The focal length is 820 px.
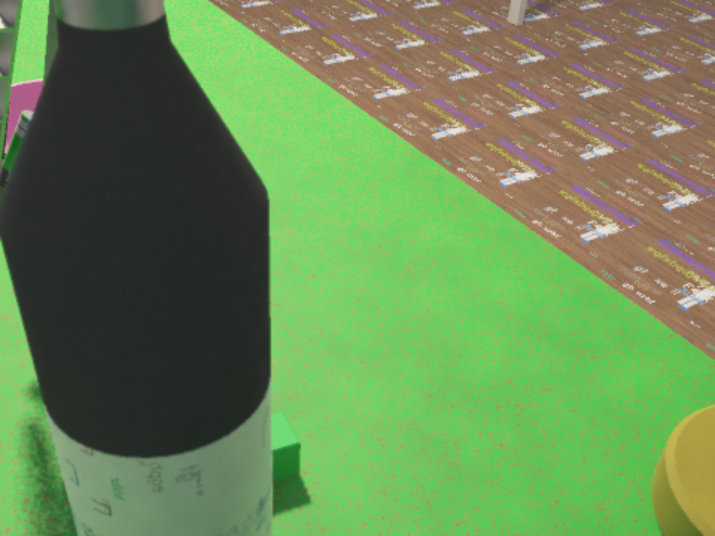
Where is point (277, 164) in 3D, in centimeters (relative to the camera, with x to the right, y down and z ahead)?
(-7.4, -9.5, 77.2)

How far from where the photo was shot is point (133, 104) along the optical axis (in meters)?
0.23

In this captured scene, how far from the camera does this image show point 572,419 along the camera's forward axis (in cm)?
52.8

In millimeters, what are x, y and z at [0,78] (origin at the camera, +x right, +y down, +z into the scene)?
(-198, -105, 461)

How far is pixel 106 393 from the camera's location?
0.27 metres

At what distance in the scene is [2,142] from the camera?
0.49 m

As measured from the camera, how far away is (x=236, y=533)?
330 mm

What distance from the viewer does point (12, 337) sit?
55.8cm

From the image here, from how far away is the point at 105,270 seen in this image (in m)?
0.24

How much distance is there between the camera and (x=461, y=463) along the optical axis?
491 millimetres

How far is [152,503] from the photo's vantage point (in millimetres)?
298
